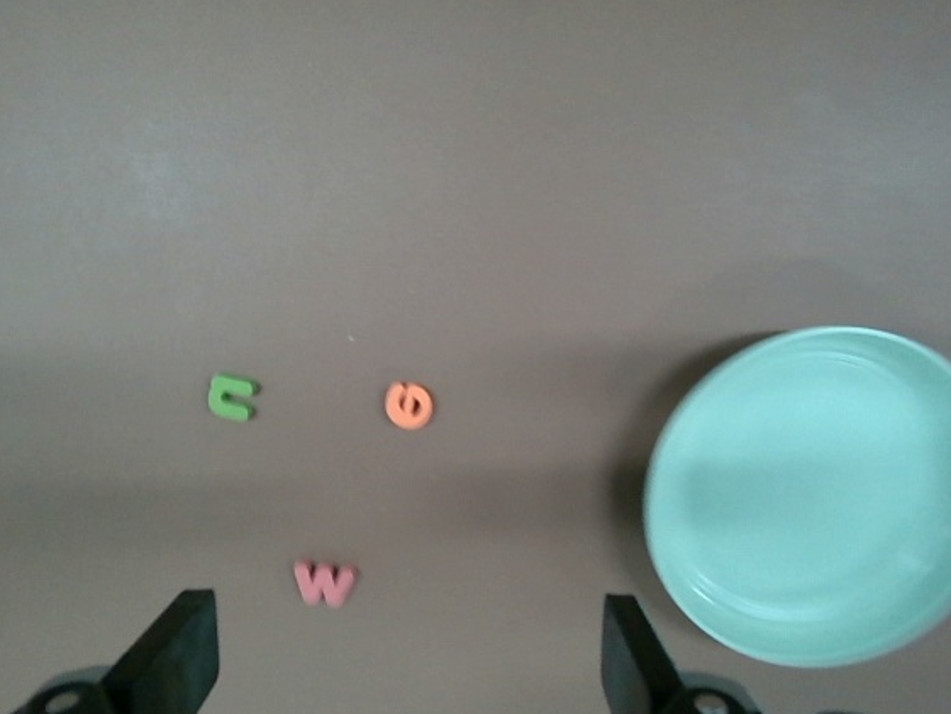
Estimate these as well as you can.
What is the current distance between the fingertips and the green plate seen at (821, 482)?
~311 millimetres

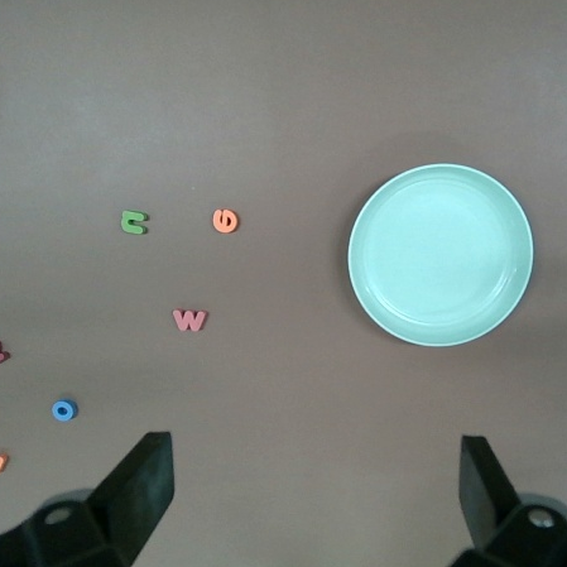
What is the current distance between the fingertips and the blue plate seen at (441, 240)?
~400 millimetres

